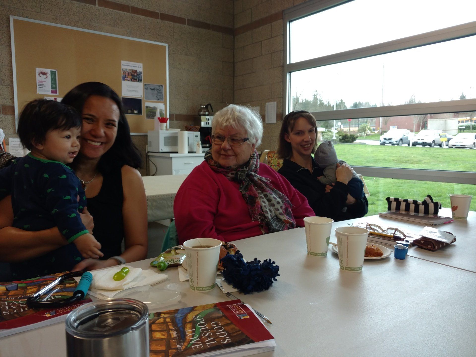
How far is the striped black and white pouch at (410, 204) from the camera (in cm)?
182.5
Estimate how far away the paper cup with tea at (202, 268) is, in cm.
88.3
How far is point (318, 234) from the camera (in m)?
1.159
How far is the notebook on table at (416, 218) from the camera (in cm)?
171.2
